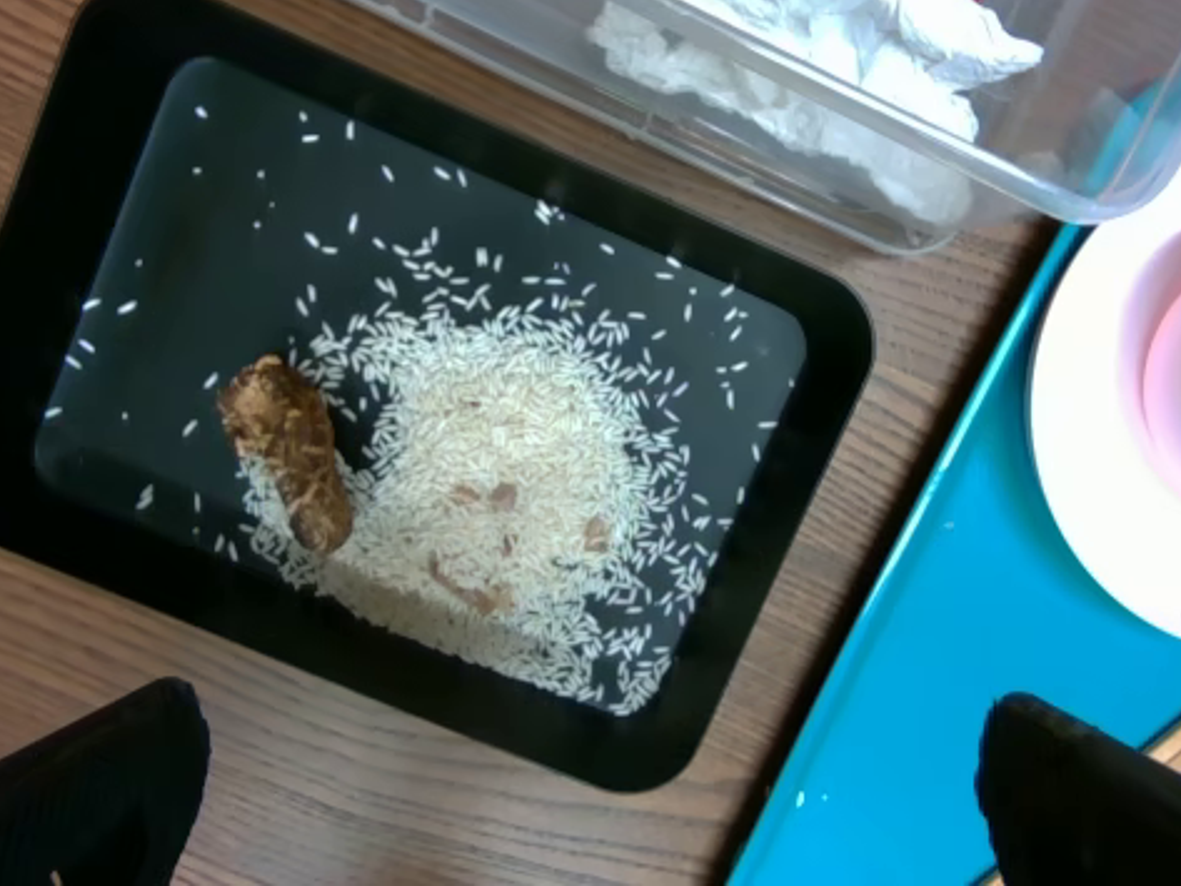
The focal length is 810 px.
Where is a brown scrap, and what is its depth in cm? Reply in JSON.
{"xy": [270, 400], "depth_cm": 27.0}
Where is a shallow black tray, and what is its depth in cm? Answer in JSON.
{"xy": [148, 28], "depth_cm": 26.0}
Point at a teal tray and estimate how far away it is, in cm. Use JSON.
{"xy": [989, 622], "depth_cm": 30.9}
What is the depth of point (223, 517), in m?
0.295
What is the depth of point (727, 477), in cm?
30.0
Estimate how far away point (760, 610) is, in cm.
27.8
